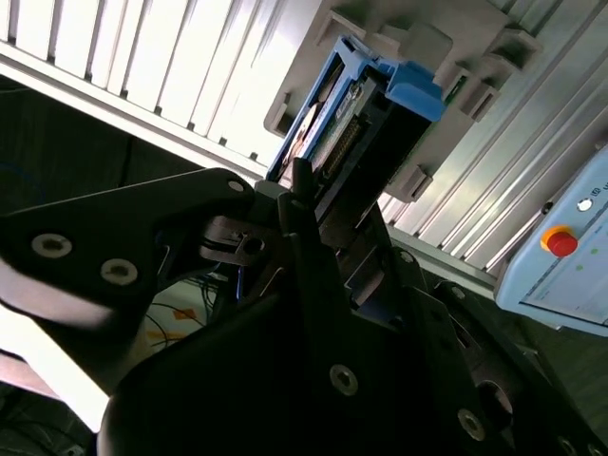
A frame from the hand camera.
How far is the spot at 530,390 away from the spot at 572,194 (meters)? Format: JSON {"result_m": 0.419}
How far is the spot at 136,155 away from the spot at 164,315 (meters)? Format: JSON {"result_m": 0.650}
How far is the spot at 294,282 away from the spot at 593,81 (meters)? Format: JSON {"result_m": 0.471}
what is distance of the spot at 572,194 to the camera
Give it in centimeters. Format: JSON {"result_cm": 42.2}
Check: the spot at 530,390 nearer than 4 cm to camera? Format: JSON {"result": false}
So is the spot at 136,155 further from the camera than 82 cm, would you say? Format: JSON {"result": true}
